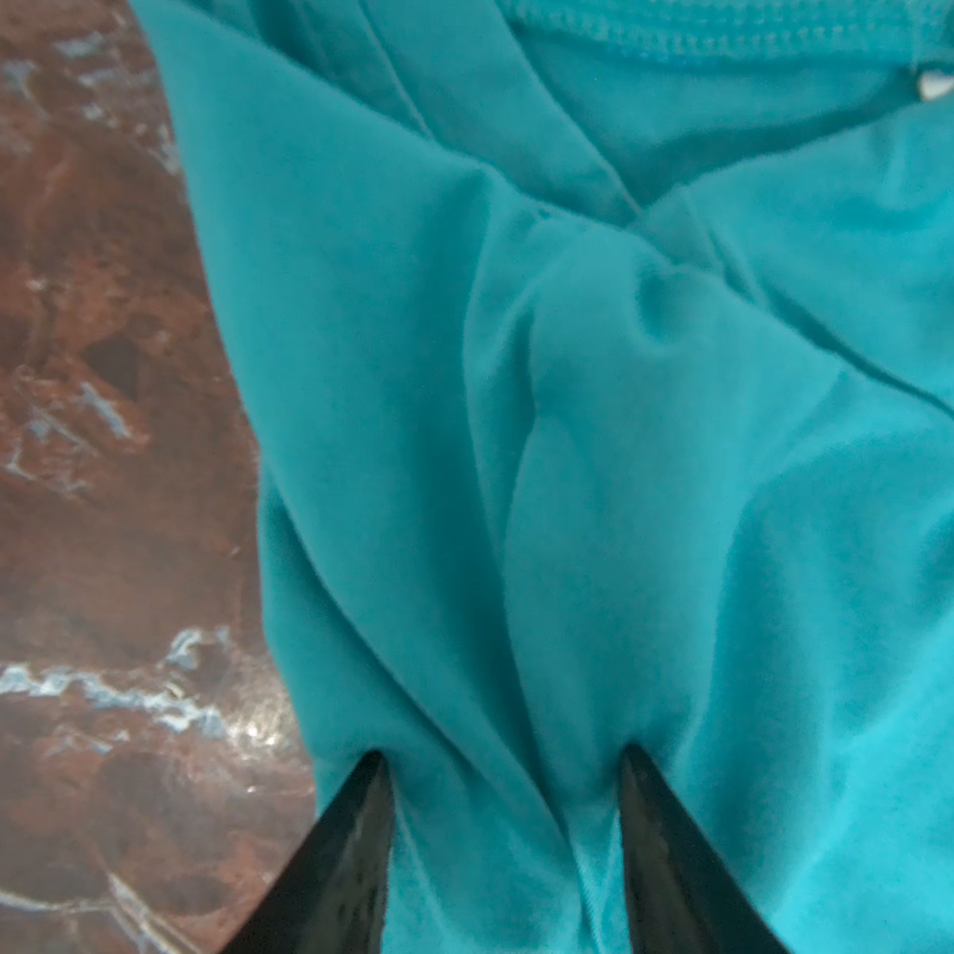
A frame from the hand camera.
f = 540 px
<question>Please say whether the teal cloth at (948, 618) lies to the right of the robot's hand. Yes or no?</question>
<answer>Yes.</answer>
<question>What is the depth gap between the gripper fingertips and the teal cloth, along the approach direction only, in centimeters? A rough figure will do.</question>
<answer>Roughly 1cm.</answer>
